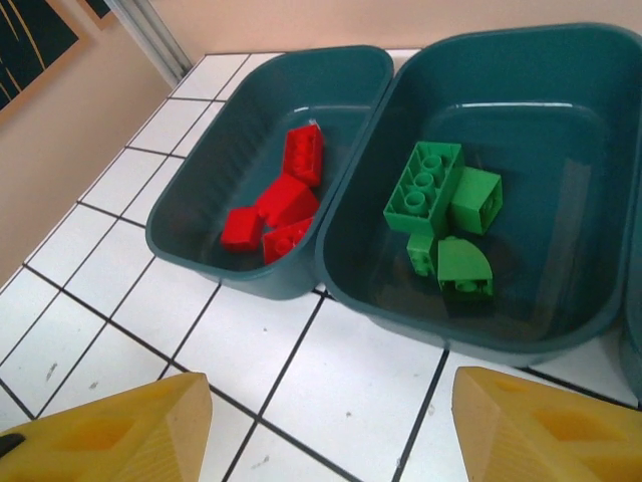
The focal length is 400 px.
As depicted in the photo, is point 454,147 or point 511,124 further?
point 511,124

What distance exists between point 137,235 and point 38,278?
141 millimetres

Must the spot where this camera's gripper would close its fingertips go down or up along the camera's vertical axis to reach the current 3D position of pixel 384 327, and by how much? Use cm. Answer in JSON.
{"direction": "down", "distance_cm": 2.1}

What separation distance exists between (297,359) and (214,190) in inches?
7.39

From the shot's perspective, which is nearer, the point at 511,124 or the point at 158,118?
the point at 511,124

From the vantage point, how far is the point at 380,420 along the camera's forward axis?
24.5 centimetres

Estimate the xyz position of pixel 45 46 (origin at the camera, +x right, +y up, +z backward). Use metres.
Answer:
(-0.366, 0.264, -0.522)

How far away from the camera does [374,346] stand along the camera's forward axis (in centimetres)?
27.1

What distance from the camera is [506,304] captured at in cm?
25.2

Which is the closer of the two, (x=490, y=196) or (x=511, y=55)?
(x=490, y=196)

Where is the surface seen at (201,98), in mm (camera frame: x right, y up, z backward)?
(-167, 204, -551)

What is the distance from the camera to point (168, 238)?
1.098 ft

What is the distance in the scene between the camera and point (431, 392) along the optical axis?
0.243 metres

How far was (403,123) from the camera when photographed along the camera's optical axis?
1.064 feet

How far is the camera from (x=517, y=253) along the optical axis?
0.874 ft

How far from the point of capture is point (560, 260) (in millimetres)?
253

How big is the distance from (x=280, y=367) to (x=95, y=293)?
240 mm

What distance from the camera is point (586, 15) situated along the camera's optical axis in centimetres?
32.8

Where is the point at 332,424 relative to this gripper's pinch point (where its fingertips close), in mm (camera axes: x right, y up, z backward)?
(6, -80, -161)

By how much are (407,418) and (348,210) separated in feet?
0.451

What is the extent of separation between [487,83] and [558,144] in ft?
0.248

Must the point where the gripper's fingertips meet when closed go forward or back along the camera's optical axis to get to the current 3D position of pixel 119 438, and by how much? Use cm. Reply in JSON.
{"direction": "back", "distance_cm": 2.6}

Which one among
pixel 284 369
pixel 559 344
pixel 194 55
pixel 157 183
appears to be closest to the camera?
pixel 559 344

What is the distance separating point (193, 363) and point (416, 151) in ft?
0.780

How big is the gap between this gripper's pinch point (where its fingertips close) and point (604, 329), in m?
0.144

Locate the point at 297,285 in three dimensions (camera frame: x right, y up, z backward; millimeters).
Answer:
(-17, -29, -288)

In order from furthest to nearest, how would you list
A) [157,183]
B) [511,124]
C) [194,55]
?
[194,55]
[157,183]
[511,124]
